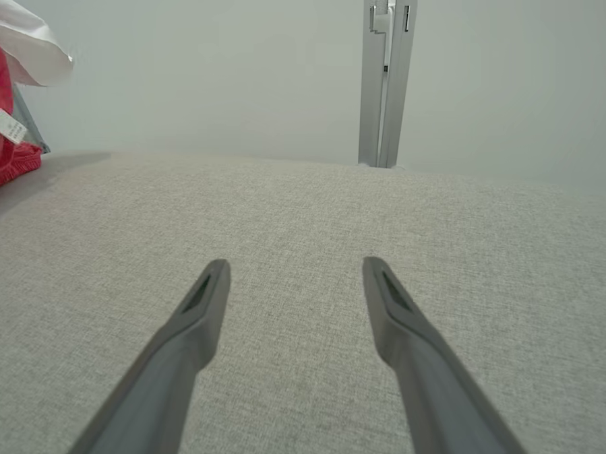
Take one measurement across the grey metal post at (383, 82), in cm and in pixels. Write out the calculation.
Real size ≈ 7.6 cm
Edges: (361, 82), (406, 84)
Size in pixels = √((406 − 361)² + (84 − 82)²) = 45 px
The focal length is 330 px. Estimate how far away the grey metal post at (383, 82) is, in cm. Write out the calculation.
Distance from the camera = focal length × real size ÷ size in pixels = 330 × 7.6 ÷ 45 = 55.7 cm
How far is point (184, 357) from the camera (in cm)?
7.6
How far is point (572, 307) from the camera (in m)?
0.184
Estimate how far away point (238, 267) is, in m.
0.230
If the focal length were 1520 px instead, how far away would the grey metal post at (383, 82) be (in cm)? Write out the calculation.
Distance from the camera = focal length × real size ÷ size in pixels = 1520 × 7.6 ÷ 45 = 256.7 cm
